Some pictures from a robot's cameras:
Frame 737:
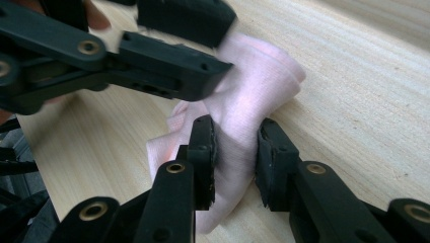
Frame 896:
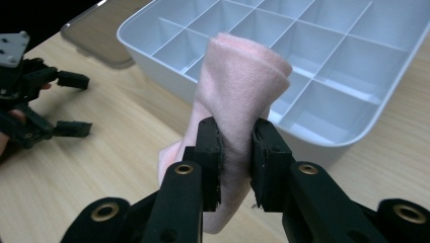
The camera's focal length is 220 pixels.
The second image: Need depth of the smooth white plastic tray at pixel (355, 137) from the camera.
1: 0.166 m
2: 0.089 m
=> 1
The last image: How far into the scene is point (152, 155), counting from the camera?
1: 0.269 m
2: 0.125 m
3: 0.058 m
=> 1
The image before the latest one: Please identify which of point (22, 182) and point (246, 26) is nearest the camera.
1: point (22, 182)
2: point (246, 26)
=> 2
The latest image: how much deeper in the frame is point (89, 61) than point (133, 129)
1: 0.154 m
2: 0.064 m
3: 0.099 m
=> 3
